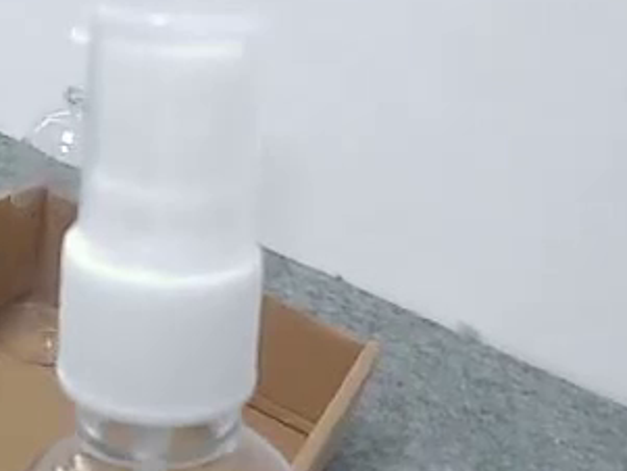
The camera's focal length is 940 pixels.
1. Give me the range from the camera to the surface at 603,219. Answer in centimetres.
46.0 cm.
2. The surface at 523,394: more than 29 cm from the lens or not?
yes
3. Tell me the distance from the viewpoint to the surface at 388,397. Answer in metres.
The depth is 0.420 m.
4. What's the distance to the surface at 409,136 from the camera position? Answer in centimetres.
47.4 cm.
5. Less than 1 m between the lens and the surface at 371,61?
yes
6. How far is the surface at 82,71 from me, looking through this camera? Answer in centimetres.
About 51.3 cm.
